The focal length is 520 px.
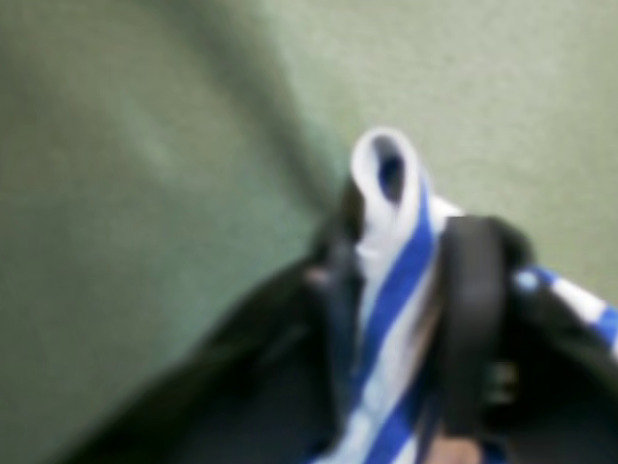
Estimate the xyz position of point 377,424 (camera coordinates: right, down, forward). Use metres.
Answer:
(0.013, 0.038, 0.100)

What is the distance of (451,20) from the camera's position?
0.423 feet

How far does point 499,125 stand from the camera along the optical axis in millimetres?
121

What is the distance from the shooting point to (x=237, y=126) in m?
0.129

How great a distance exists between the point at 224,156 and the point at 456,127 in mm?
54

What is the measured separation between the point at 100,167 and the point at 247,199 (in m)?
0.034

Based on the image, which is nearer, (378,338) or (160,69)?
(378,338)

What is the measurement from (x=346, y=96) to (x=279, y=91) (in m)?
0.016

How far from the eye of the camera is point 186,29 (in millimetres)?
136

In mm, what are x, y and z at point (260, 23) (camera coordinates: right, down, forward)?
(-10, -49, 134)

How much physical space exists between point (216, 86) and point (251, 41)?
1.4 cm

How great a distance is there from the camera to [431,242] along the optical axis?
0.102m

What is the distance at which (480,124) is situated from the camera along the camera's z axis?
4.79 inches

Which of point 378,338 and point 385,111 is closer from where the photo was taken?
point 378,338

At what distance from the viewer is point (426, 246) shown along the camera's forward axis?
102 millimetres

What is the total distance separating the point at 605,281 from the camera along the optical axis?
10.9 cm

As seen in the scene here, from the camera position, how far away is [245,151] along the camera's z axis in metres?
0.127

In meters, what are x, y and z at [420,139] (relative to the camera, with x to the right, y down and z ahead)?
(0.026, -0.022, 0.123)

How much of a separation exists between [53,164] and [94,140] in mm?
11

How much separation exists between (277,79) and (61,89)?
0.050 m
